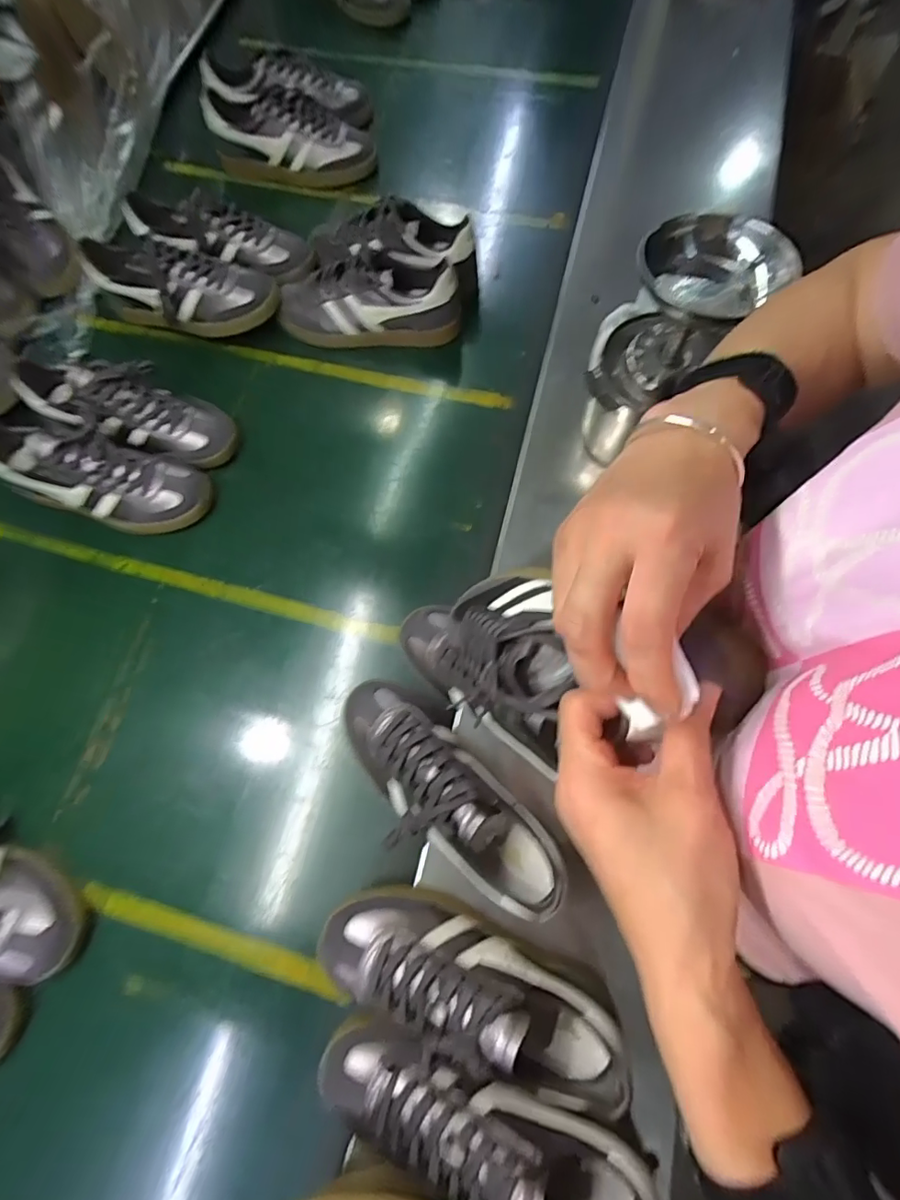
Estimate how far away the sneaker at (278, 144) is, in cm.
85.6
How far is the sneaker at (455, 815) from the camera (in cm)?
47.7
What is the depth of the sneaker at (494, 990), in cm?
42.7
